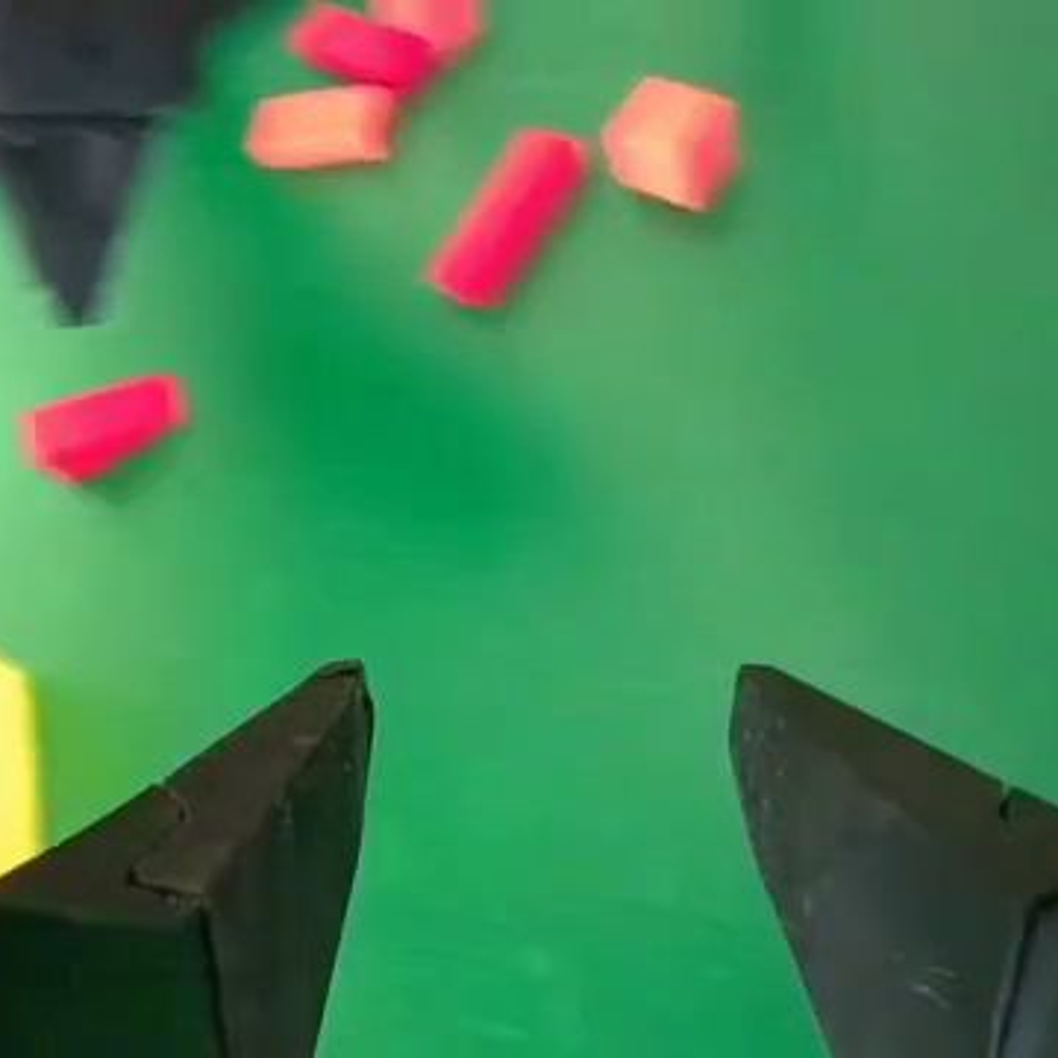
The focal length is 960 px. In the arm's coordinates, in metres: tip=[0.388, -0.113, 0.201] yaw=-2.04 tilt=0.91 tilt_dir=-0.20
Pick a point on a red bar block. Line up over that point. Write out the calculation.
Red bar block: pixel (521, 204)
Going straight down, the gripper lands at: (731, 921)
Gap right in the image ~ -0.042 m
Gap up in the image ~ 0.265 m
Image right, in the arm's axes = (cos(yaw), sin(yaw)) = (cos(-2.04), sin(-2.04)) = (-0.452, -0.892)
Image up, in the arm's axes = (-sin(yaw), cos(yaw)) = (0.892, -0.452)
Move = gap right * image right + gap up * image up = -0.042 * (-0.452, -0.892) + 0.265 * (0.892, -0.452) = (0.255, -0.082) m
New position = tip + move = (0.388, -0.113) + (0.255, -0.082) = (0.643, -0.195) m
Length of the move = sqrt(0.255**2 + (-0.082)**2) = 0.268 m
Lined up already (within 0.02 m)? 0.268 >= 0.02, so no
